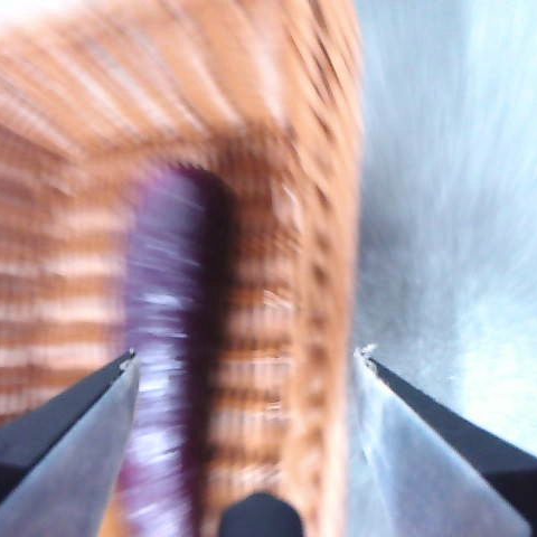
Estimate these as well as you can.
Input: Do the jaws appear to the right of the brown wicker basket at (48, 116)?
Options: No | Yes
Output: Yes
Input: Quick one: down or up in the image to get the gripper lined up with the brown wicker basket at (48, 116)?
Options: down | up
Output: up
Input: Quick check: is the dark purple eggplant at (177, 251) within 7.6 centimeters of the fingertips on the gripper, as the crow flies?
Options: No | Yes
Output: Yes
